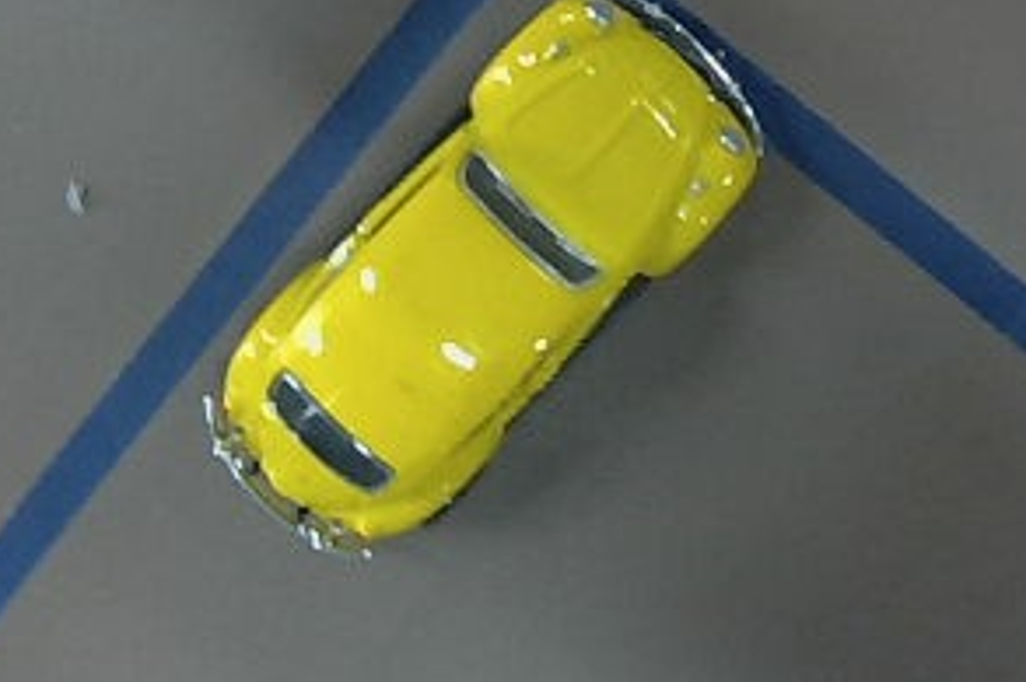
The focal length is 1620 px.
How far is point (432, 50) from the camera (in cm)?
30.1
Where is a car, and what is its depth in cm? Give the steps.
Location: (604, 155)
Opposite edges: (391, 190), (571, 356)
Size in the image = sqrt((571 - 391)^2 + (356 - 190)^2) = 245 px
True size: about 4.1 cm
Depth = focal length * true size / size in the image = 1620 * 4.1 / 245 = 27.1 cm
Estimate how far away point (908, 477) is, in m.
0.303
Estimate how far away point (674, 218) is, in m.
0.274
